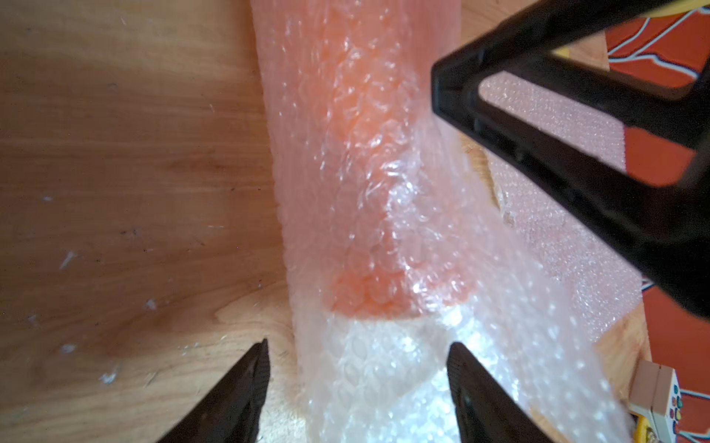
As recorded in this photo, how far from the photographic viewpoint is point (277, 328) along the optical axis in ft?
0.429

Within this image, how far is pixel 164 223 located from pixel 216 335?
5.4cm

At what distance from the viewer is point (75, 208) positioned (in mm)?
98

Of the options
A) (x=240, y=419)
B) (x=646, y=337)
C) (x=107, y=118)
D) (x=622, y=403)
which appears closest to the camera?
(x=240, y=419)

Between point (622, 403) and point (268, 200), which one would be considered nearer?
point (268, 200)

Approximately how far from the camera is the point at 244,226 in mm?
127

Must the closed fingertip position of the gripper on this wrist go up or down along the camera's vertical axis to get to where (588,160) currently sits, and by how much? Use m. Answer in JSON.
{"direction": "up", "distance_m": 0.065}

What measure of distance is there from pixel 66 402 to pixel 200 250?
0.066 meters

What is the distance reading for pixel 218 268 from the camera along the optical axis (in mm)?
120

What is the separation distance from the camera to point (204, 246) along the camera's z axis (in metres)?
0.118

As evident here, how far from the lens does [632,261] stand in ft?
0.204

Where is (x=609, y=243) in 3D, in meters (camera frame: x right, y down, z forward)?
(0.067, 0.007, 0.066)

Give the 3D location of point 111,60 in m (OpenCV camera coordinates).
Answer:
(-0.106, -0.062, 0.106)

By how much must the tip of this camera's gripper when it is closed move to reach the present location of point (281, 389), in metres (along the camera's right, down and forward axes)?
(-0.040, 0.035, 0.034)

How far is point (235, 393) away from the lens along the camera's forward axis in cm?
7.1

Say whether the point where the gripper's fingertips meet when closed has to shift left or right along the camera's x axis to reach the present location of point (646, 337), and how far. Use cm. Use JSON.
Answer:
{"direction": "right", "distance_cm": 49.5}

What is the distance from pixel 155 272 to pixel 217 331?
37 millimetres

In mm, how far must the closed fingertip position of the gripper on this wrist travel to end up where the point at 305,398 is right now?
62

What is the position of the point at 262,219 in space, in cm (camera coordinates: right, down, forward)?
(-5.0, 0.2, 13.1)

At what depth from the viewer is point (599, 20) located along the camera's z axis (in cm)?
5.8

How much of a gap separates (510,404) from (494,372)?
15.1 cm

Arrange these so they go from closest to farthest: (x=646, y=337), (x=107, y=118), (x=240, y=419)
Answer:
1. (x=240, y=419)
2. (x=107, y=118)
3. (x=646, y=337)

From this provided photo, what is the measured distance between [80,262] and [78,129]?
50 millimetres

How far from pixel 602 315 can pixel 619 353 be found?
82 mm

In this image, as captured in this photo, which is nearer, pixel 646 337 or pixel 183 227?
pixel 183 227

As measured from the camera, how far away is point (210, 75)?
12.4 centimetres
